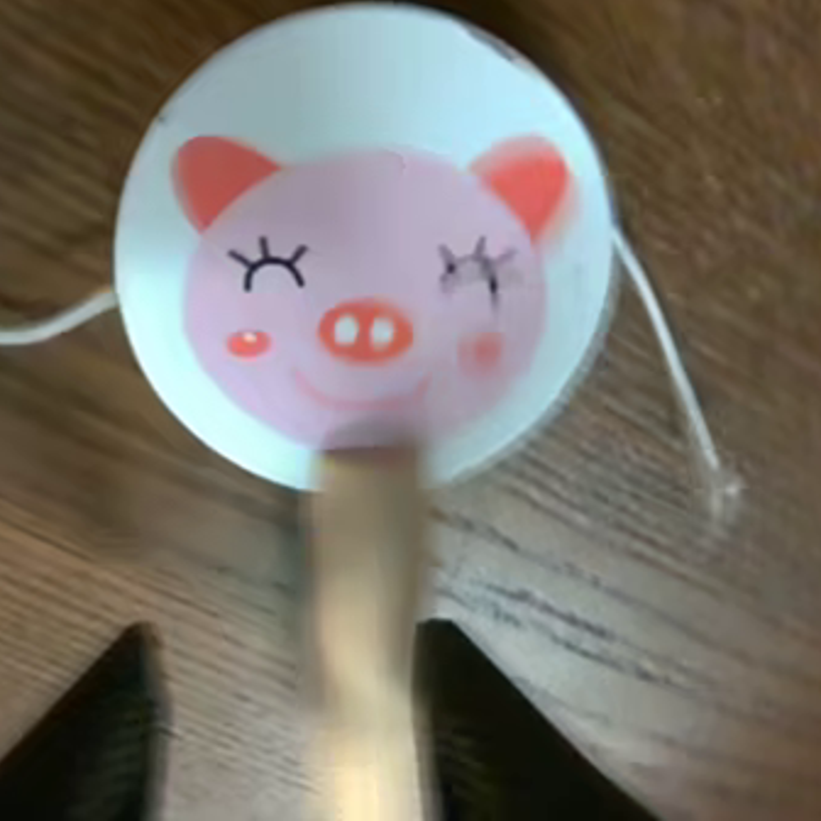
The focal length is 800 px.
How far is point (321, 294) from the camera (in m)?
0.076
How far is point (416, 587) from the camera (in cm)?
10.0
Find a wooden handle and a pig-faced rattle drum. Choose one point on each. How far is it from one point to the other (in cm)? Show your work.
Wooden handle: at (370, 504), depth ≈ 8.9 cm
Pig-faced rattle drum: at (370, 238), depth ≈ 7.4 cm
Difference across the image ≈ 2.7 cm
Depth difference = 8.9 - 7.4 = 1.5 cm
Straight-line distance = √(difference across the image² + depth difference²) = √(2.7² + 1.5²) = 3.1 cm
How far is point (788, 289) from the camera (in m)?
0.094
